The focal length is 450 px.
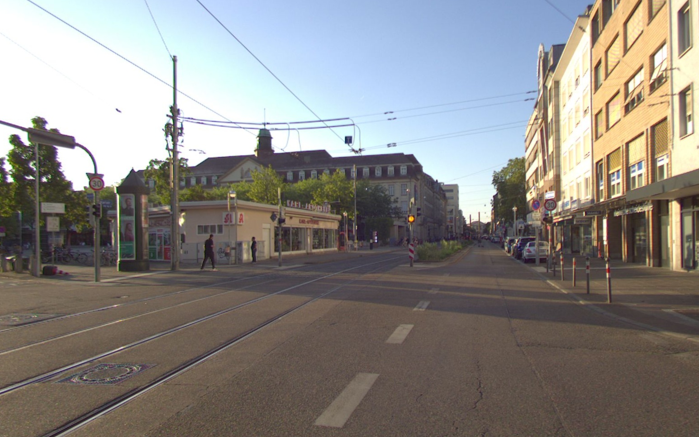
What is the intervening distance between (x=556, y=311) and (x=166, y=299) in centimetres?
984

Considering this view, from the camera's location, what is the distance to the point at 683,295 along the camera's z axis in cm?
1090

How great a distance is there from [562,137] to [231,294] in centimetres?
3860

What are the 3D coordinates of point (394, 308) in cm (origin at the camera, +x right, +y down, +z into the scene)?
(101, 195, 1000)

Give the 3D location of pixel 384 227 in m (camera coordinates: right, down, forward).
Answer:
(6.28, 1.54, 79.54)

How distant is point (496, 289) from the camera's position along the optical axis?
1400cm

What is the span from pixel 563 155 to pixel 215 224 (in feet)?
105

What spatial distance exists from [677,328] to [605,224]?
25.1m

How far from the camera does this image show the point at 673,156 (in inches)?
692

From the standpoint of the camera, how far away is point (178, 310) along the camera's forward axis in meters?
10.1

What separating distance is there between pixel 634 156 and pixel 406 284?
1532 cm

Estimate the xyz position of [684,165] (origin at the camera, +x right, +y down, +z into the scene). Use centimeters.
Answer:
(1261, -193, 1659)

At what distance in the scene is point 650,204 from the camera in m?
20.1

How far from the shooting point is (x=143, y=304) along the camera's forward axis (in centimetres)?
1145

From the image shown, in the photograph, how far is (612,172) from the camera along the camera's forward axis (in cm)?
2654

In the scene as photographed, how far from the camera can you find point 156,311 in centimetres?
1031

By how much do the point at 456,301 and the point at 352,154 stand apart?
11346mm

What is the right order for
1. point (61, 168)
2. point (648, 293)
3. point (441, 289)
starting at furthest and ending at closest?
point (61, 168)
point (441, 289)
point (648, 293)

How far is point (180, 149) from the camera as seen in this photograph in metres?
24.2

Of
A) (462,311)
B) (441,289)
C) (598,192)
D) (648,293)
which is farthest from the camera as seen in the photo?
(598,192)

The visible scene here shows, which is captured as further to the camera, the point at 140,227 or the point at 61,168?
the point at 61,168

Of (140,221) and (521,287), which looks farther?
(140,221)

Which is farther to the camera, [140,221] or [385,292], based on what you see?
[140,221]
